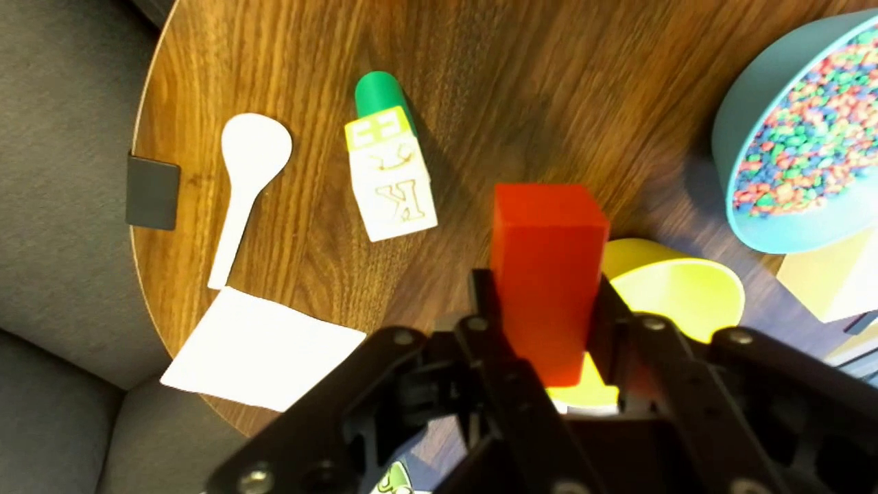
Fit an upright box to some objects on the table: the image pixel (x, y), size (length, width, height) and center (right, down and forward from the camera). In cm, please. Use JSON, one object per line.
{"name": "white block", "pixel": [390, 176], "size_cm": [3.0, 2.7, 12.3], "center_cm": [-2.9, -5.6, 25.0]}

